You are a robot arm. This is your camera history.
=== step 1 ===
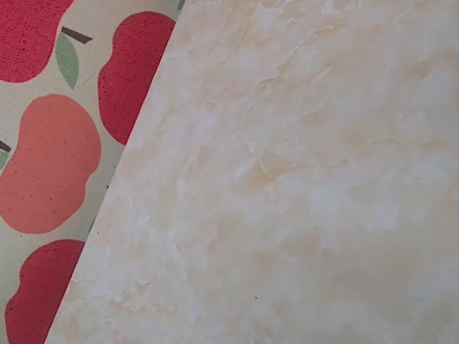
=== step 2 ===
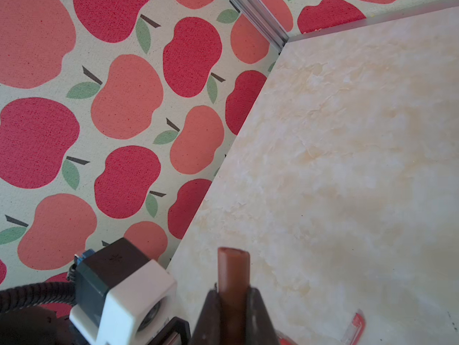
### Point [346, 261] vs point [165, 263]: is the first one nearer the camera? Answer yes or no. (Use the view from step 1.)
Yes.

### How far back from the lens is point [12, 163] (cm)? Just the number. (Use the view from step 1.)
60.3

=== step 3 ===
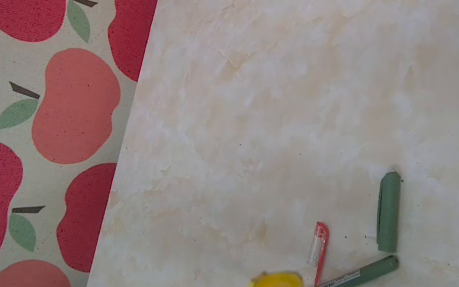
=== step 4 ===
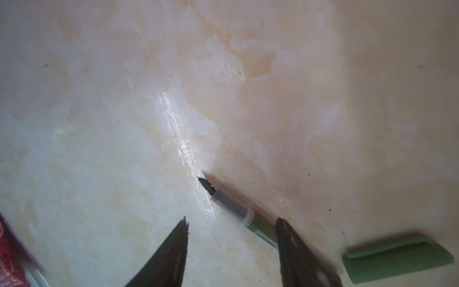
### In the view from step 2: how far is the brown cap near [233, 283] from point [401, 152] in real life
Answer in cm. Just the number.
32.7

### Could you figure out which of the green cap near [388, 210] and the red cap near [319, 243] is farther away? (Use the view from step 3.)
red cap

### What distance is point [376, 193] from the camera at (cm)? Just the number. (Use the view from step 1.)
36.2

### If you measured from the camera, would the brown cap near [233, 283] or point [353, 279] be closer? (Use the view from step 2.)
brown cap near [233, 283]

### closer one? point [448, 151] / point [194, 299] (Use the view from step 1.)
point [448, 151]

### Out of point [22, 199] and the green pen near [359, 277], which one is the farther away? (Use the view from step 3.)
point [22, 199]

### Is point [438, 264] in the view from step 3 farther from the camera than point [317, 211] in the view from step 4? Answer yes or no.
Yes.

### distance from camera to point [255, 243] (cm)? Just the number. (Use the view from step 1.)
41.8

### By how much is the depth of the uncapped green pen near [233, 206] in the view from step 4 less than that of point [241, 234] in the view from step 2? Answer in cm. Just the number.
38.2

